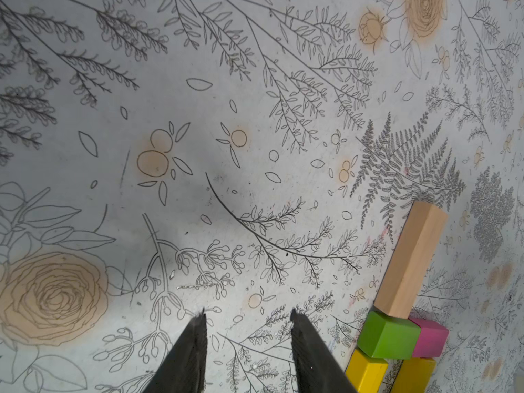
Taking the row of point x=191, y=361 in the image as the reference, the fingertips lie above it.
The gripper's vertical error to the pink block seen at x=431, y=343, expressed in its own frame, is 13.4 cm down.
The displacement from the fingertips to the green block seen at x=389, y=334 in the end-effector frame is 11.5 cm to the right, 8.9 cm down and 5.5 cm forward.
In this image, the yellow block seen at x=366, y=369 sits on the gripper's right.
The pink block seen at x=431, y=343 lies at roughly 22.4 cm from the camera.
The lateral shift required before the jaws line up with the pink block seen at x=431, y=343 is 18.0 cm to the right.
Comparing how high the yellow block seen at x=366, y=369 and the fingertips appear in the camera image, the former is lower.
